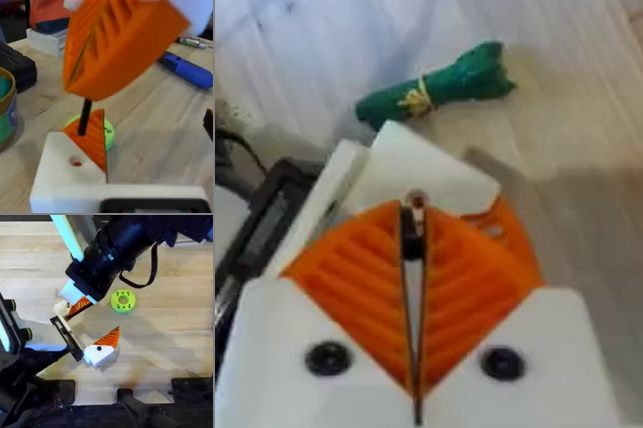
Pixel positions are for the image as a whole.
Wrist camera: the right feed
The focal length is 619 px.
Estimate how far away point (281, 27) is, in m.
0.441
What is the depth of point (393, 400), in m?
0.127
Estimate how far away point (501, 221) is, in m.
0.238
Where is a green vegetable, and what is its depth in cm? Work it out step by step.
Position in the image: (434, 85)
Endpoints: (355, 116), (503, 66)
Size in the image = sqrt((503 - 355)^2 + (116 - 66)^2) = 156 px
Real size: about 9.9 cm
Distance = focal length * real size / size in the image = 619 * 9.9 / 156 = 39.3 cm
